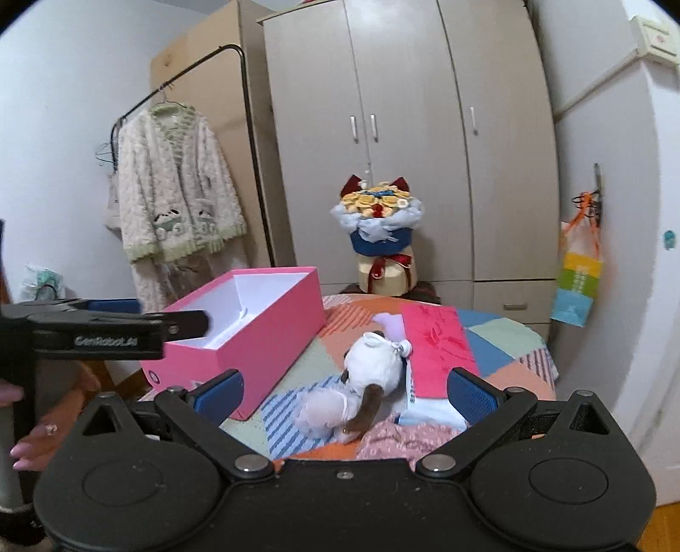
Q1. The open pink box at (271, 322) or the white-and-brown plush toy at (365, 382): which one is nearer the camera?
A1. the white-and-brown plush toy

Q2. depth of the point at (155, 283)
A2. 43.3 in

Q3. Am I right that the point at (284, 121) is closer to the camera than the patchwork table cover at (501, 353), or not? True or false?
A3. false

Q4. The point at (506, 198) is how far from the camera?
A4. 39.0 in

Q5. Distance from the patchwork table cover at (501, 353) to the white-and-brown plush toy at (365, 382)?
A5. 9.4 in

